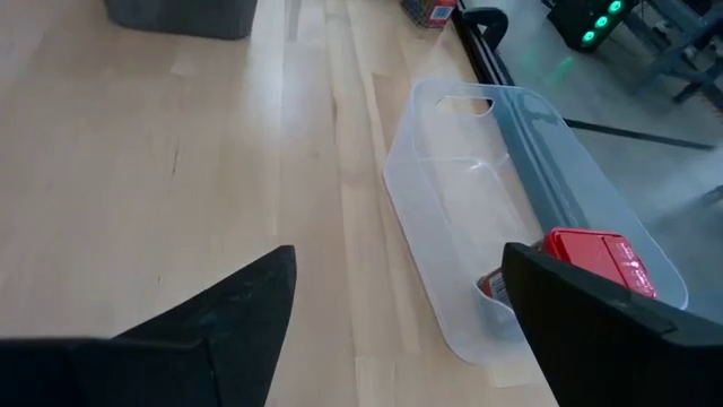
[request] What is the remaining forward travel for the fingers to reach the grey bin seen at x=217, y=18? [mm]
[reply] 268 millimetres
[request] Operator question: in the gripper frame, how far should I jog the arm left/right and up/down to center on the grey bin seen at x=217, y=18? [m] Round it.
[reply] left: 0.14 metres, up: 0.10 metres
